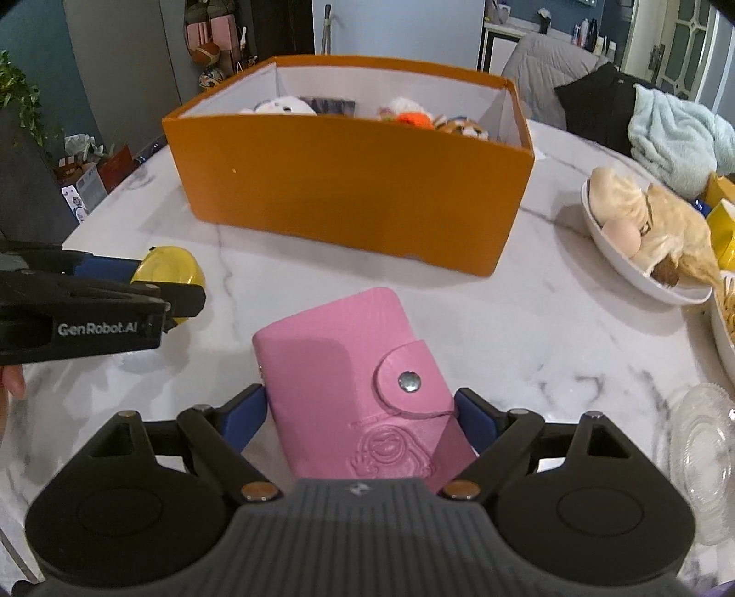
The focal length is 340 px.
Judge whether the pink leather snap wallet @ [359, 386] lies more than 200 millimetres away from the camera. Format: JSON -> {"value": false}
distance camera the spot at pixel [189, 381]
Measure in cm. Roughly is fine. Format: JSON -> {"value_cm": 20}
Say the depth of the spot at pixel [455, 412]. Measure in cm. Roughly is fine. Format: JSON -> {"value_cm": 11}
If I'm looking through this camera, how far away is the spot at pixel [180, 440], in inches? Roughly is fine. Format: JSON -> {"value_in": 3}
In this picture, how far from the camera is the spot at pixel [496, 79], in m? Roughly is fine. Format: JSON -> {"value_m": 0.30}
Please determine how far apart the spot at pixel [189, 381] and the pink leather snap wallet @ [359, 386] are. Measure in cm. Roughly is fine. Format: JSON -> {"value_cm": 15}
